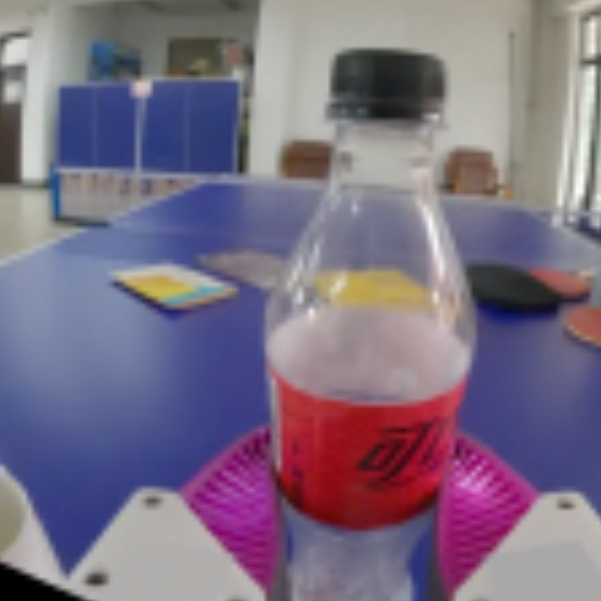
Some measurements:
<question>distance from the spot at (598, 2) to the spot at (83, 203)? [feet] No need to be exact.</question>
<answer>19</answer>
<question>How far from the spot at (560, 100) is the spot at (592, 495)? [feet] No need to be exact.</question>
<answer>21</answer>
<question>From the camera, how far is the spot at (560, 24)? [feet] No need to be exact.</question>
<answer>16</answer>
<question>Could you estimate how far the spot at (397, 29) is from the camera? [feet] No need to be exact.</question>
<answer>18</answer>
<question>depth from camera for the spot at (592, 495)
[feet] No need to be exact.</question>
<answer>1</answer>
<question>How much farther from the camera is the spot at (479, 100) than the spot at (598, 2)? [feet] No need to be exact.</question>
<answer>6</answer>
<question>Depth to the spot at (83, 203), please. [feet] No need to be exact.</question>
<answer>4</answer>
<question>Please give distance of the spot at (397, 29) from the spot at (479, 100). [feet] No need to be exact.</question>
<answer>5</answer>
